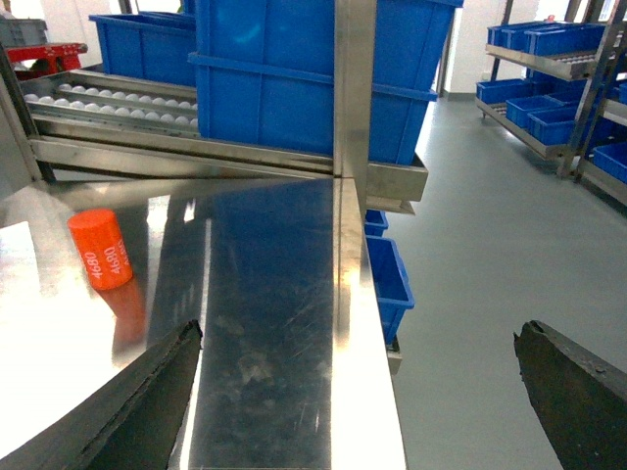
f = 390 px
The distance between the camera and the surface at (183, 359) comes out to 9.4 centimetres.
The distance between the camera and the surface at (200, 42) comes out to 72.0 centimetres.
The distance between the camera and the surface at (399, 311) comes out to 105.7 centimetres.
